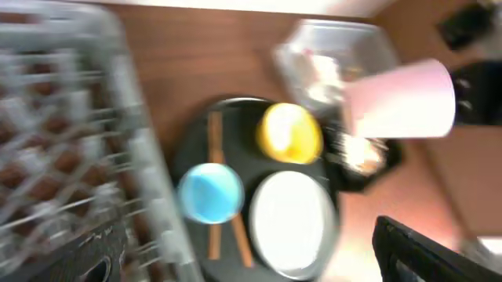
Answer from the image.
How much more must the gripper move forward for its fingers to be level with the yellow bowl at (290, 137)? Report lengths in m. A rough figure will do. approx. 0.41 m
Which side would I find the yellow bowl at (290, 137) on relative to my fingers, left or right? right
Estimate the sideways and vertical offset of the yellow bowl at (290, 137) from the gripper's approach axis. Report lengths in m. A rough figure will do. right 0.08 m, then down 0.16 m
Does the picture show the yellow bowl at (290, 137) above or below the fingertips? above
